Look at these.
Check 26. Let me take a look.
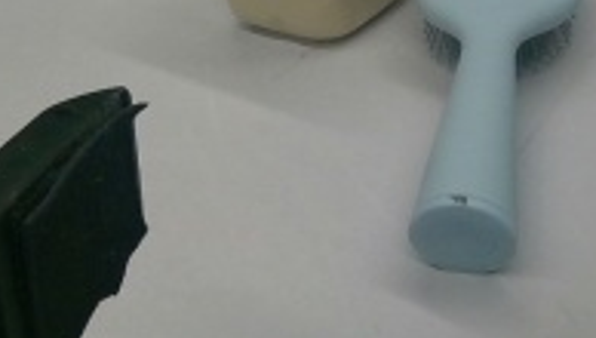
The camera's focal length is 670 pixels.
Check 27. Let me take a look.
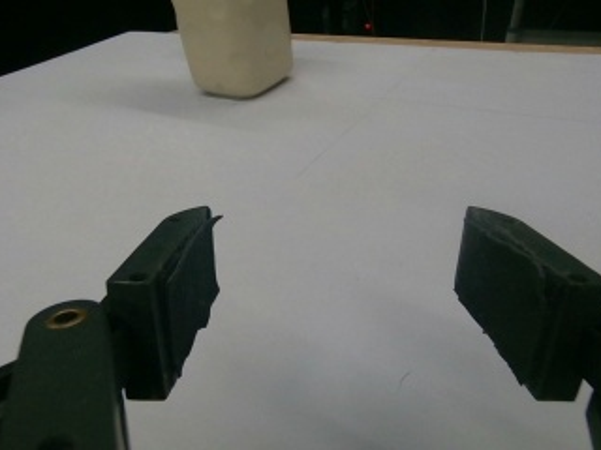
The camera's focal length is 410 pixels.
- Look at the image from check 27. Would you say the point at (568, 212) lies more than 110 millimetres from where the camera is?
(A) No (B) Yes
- (B)
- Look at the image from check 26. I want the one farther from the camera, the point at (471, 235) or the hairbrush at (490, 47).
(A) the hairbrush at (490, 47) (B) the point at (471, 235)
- (A)
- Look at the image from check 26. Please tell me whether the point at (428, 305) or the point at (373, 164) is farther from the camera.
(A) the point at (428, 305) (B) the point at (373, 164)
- (B)
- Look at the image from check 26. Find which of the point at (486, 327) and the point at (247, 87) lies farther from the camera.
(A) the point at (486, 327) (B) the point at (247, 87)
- (B)
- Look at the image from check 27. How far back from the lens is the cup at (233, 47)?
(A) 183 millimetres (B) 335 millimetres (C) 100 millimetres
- (B)
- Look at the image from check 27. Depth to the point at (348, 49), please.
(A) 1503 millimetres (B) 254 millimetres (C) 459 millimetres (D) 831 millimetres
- (C)
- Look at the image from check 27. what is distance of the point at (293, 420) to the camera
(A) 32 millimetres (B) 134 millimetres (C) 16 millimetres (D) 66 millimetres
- (B)
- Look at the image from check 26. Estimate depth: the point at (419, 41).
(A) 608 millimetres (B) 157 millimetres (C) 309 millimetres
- (C)
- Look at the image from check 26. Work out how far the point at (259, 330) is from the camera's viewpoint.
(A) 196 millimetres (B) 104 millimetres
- (A)
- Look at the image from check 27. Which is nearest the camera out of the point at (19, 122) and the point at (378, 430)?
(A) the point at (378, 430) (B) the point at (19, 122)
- (A)
